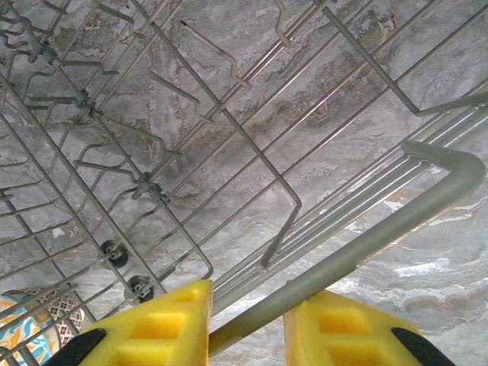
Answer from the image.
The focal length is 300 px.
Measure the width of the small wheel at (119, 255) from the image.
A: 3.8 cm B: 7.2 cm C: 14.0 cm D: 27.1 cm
A: 3.8 cm
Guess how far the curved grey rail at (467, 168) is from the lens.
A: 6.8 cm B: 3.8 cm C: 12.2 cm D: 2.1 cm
A: 6.8 cm
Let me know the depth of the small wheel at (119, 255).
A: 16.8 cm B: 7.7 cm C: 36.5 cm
C: 36.5 cm
